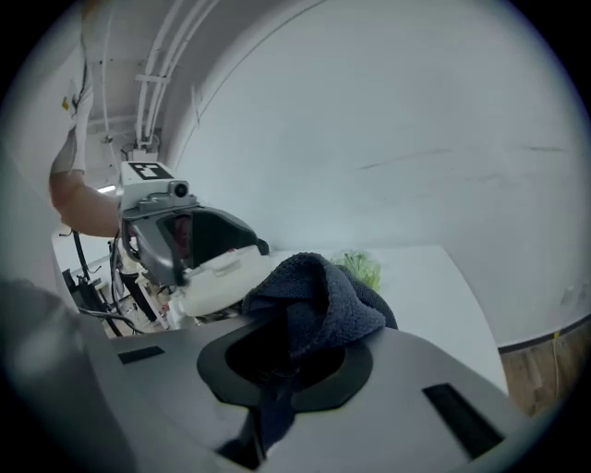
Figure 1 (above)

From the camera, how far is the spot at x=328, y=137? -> 19.7 inches
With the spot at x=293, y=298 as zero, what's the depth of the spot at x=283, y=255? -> 26.0 inches
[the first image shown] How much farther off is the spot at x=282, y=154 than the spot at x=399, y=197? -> 8.4 inches
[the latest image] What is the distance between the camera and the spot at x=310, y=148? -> 21.9 inches
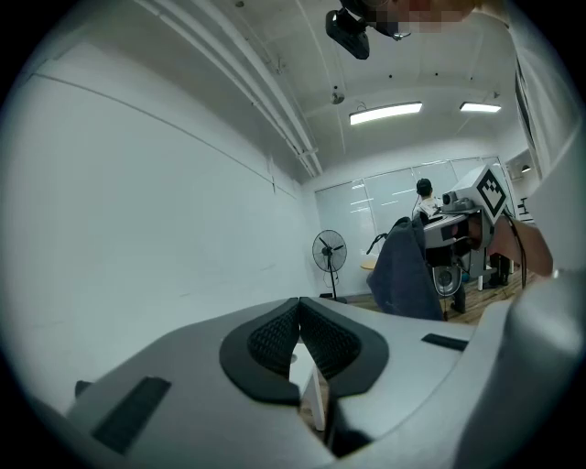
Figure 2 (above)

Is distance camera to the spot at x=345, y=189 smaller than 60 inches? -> no
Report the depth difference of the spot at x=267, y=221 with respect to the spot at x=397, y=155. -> -29.7 inches
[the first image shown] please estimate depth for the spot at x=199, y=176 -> 48.8 inches
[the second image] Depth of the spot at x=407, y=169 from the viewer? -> 88.8 inches
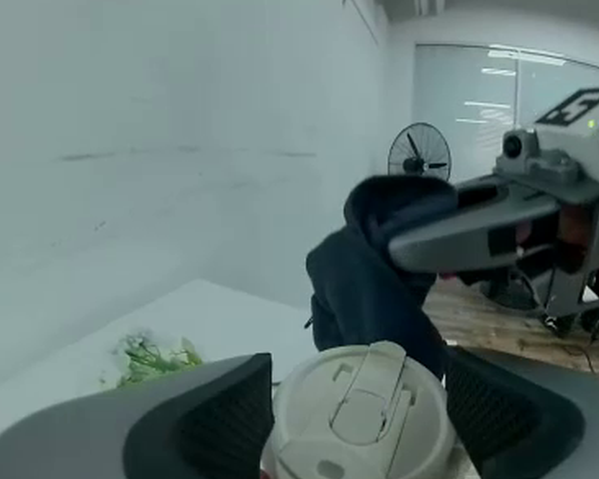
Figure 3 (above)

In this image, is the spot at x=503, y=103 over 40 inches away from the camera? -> yes
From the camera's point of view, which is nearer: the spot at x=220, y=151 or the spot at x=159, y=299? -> the spot at x=159, y=299
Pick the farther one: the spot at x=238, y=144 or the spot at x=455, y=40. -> the spot at x=455, y=40
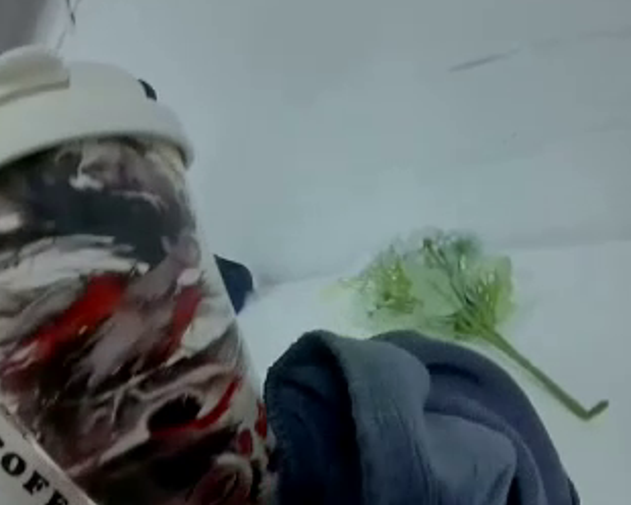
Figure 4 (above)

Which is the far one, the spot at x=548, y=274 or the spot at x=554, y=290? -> the spot at x=548, y=274
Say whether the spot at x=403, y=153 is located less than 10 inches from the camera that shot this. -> no
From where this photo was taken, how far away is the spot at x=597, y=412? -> 5.0 inches
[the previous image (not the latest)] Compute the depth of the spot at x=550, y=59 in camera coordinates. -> 50.6 inches
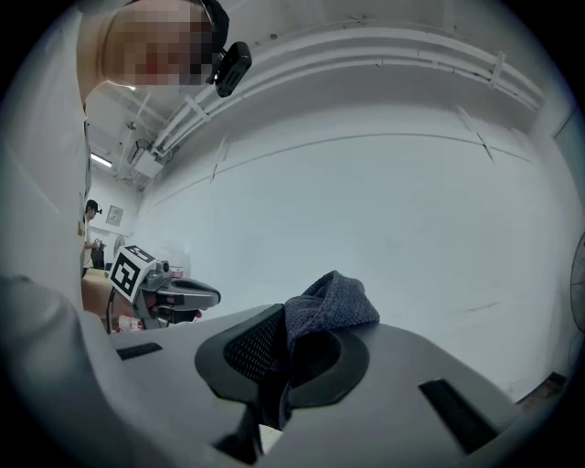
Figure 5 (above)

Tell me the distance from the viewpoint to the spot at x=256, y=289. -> 31.1 inches
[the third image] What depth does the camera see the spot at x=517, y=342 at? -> 46.0 inches
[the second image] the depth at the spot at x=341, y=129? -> 75.0 inches
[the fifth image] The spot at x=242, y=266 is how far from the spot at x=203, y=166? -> 56.4 inches
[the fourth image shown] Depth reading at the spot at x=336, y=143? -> 24.9 inches
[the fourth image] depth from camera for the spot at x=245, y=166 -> 31.0 inches
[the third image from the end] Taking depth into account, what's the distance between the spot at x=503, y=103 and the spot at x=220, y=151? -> 102.9 inches
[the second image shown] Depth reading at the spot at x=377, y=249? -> 96.3 inches
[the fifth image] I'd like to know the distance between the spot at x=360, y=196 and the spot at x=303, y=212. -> 13.1 inches
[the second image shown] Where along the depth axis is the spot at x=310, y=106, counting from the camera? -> 75.3 inches
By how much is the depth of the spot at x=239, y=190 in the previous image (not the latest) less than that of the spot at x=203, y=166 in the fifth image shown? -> 24.5 inches
